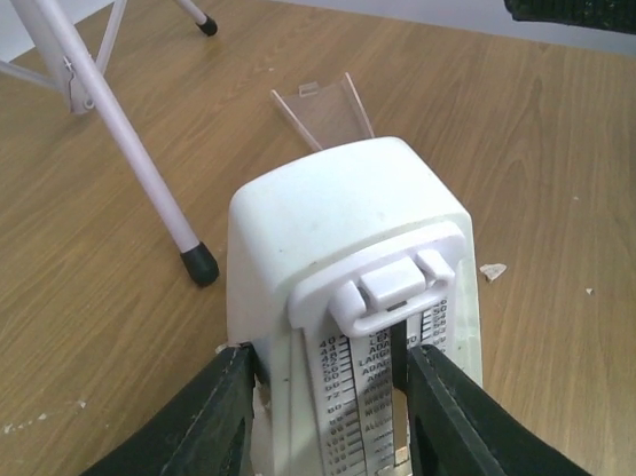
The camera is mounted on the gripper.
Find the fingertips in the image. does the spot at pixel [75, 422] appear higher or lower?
lower
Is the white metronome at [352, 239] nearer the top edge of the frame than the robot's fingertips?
yes
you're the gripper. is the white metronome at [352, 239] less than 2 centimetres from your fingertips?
no
